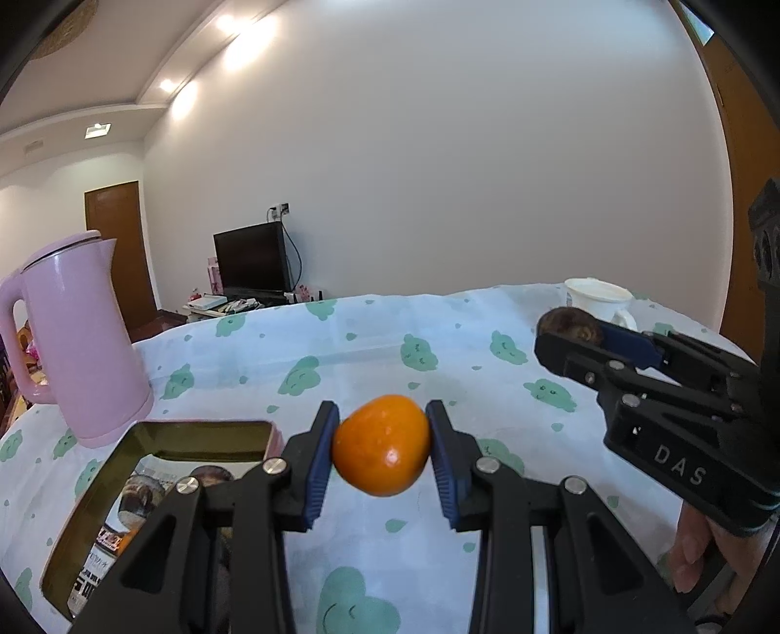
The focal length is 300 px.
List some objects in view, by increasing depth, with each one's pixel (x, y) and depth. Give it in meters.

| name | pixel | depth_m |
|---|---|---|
| white ceramic mug | [606, 301] | 0.275 |
| black television | [252, 260] | 1.789 |

